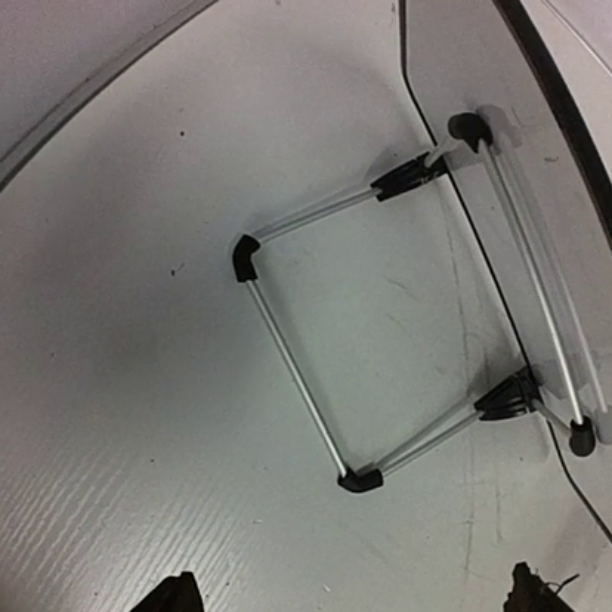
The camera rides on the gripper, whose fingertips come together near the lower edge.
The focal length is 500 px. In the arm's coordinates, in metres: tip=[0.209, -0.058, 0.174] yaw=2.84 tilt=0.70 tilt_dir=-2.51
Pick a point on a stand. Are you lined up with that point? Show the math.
Stand: at (290, 357)
Going straight down, the gripper lands at: (206, 474)
Offset right in the image: about 0.047 m
Offset up in the image: about 0.065 m
Image right, in the arm's axes = (cos(yaw), sin(yaw)) = (cos(2.84), sin(2.84)) = (-0.955, 0.297)
Image up, in the arm's axes = (-sin(yaw), cos(yaw)) = (-0.297, -0.955)
Move = offset right * image right + offset up * image up = 0.047 * (-0.955, 0.297) + 0.065 * (-0.297, -0.955) = (-0.064, -0.048) m
New position = tip + move = (0.209, -0.058) + (-0.064, -0.048) = (0.145, -0.106) m
Length of the move = sqrt((-0.064)^2 + (-0.048)^2) = 0.080 m
Lined up (within 0.02 m)? 0.080 >= 0.02, so no
